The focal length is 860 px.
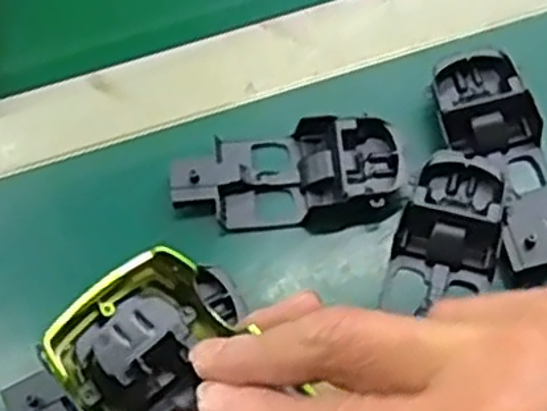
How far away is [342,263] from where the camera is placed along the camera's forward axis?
1.226 ft

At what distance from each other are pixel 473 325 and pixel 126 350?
0.105 metres

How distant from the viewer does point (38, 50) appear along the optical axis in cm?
114.2

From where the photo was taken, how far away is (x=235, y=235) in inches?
14.88

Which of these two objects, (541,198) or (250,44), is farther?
(250,44)

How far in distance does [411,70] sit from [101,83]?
0.489 ft

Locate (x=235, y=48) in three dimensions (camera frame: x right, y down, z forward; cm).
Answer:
(-1.8, -7.6, 41.8)

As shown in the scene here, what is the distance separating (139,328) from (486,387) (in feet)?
0.369

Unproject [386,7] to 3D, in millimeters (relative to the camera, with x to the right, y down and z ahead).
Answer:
(55, -96, 422)

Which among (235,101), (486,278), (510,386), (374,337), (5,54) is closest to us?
(510,386)

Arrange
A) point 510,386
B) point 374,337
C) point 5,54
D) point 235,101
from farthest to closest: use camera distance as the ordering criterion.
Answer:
point 5,54 > point 235,101 > point 374,337 > point 510,386

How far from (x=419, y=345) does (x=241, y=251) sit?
0.584 feet

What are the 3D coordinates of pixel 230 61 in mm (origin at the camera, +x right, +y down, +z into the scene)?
(-20, -69, 414)

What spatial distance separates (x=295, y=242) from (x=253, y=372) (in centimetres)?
14.8

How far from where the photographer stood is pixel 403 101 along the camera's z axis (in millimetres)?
411

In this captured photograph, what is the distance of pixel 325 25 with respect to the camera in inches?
16.56

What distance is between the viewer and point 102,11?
113.7cm

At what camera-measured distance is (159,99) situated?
0.407m

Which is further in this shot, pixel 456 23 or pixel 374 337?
pixel 456 23

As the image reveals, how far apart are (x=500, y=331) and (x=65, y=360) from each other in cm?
13.2

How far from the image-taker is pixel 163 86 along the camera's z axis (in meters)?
0.410

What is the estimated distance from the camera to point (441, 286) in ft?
1.192
